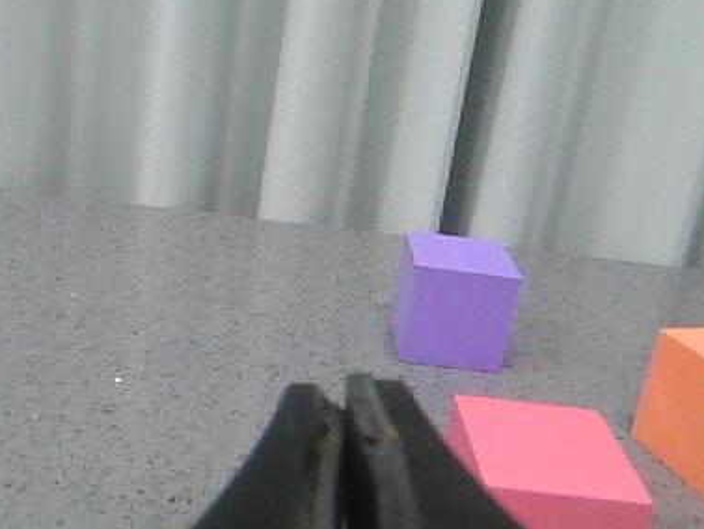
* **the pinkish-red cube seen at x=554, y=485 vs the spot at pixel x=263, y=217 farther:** the spot at pixel x=263, y=217
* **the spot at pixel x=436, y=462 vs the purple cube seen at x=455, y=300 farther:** the purple cube seen at x=455, y=300
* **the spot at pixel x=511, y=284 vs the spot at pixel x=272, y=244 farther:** the spot at pixel x=272, y=244
